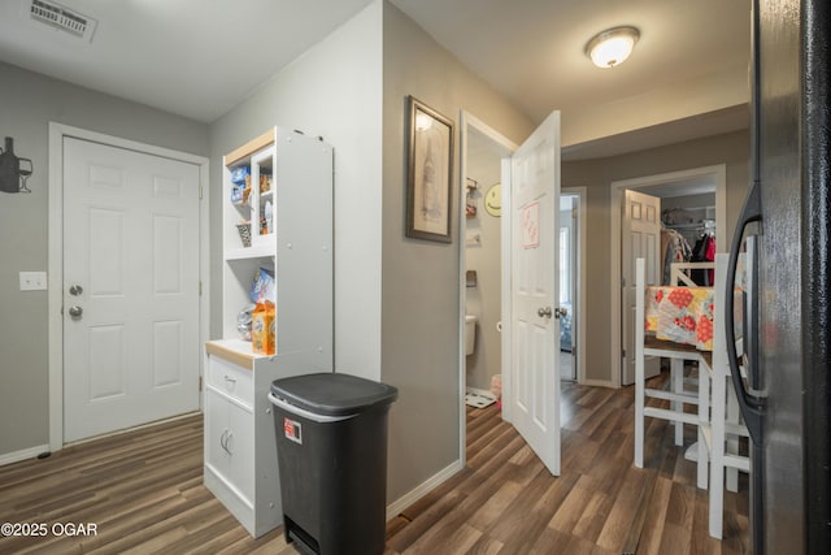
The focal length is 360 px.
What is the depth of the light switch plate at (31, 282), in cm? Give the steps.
Edge pixels: (19, 281), (47, 281)
True size ≈ 18.4 cm
Size in the image = 47 - 19 = 28 px
Depth = focal length × true size / size in the image = 360 × 18.4 / 28 = 236.6 cm
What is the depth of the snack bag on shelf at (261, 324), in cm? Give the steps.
Edge pixels: (264, 300), (263, 355)
True size ≈ 26.0 cm
Size in the image = √((264 - 263)² + (355 - 300)²) = 55 px
Depth = focal length × true size / size in the image = 360 × 26.0 / 55 = 170.2 cm
